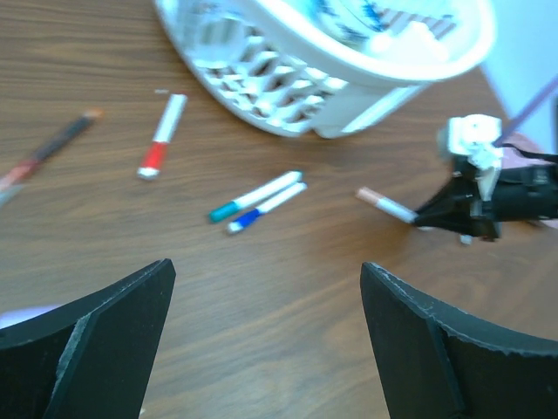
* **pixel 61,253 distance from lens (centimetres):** 28
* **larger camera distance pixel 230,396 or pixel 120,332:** pixel 230,396
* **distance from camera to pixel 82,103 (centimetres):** 33
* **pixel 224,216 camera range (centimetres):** 34
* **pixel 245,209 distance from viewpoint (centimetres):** 36
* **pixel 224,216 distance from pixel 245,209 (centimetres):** 3
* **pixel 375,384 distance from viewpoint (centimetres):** 35
